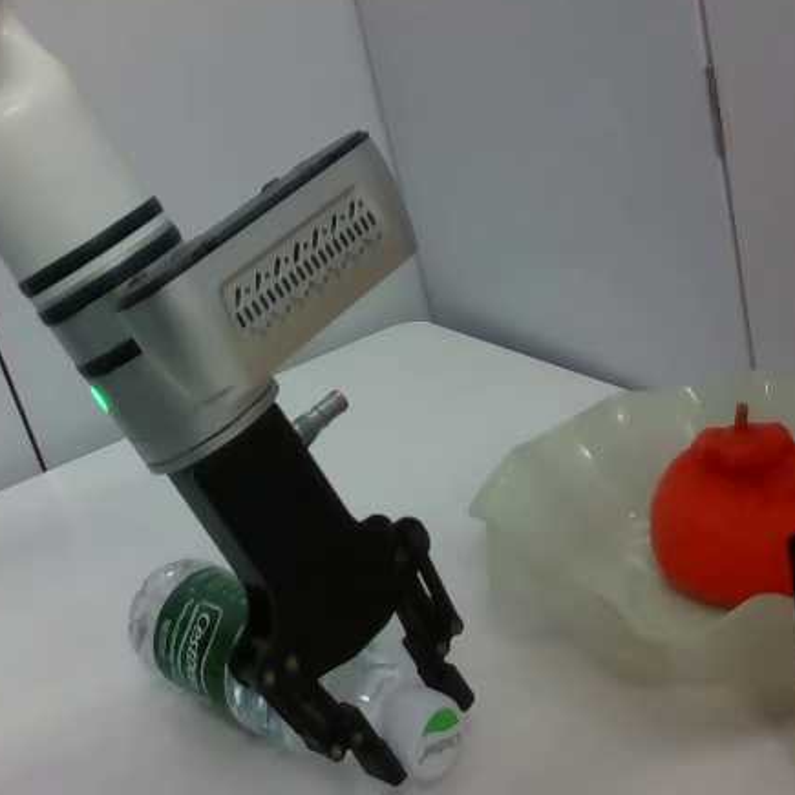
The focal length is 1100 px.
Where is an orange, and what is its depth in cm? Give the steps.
Pixel: (737, 507)
Edges: (686, 594), (791, 438)
Size in the image = sqrt((791 - 686)**2 + (594 - 438)**2) = 188 px
True size ~ 8.3 cm
Depth = focal length * true size / size in the image = 1100 * 8.3 / 188 = 48.6 cm
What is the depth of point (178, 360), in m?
0.352
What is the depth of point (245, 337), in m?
0.355
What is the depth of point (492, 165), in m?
0.789
